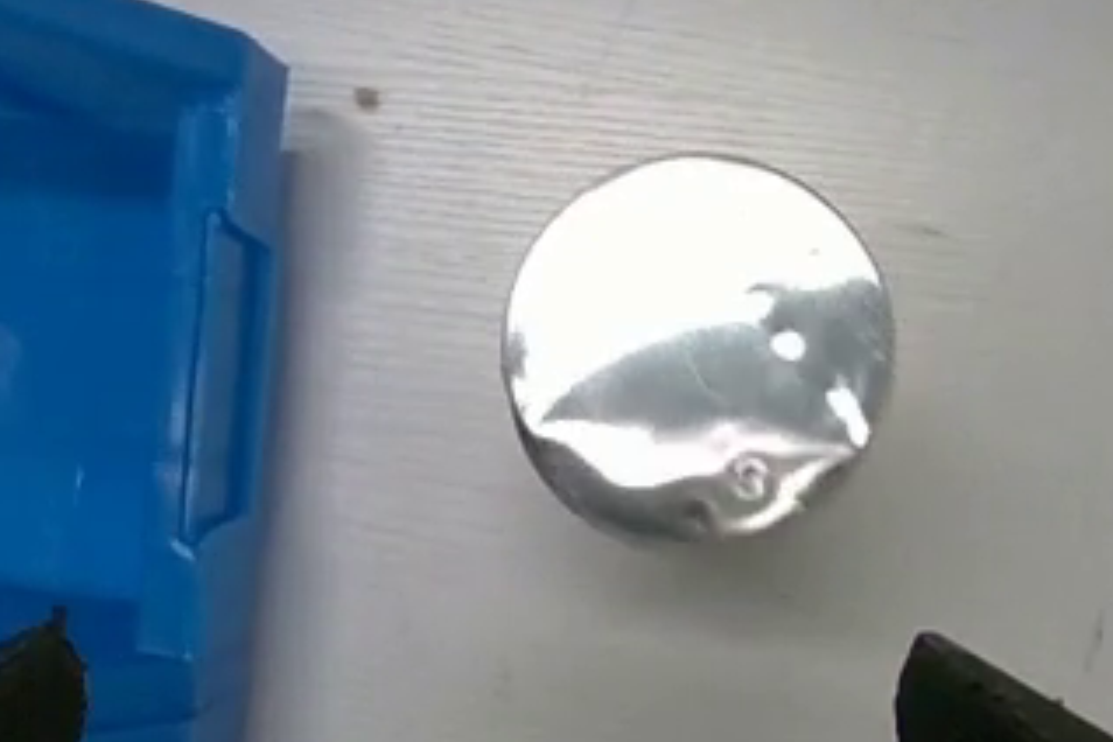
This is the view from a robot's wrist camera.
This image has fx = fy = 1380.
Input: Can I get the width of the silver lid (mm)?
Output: 56mm.
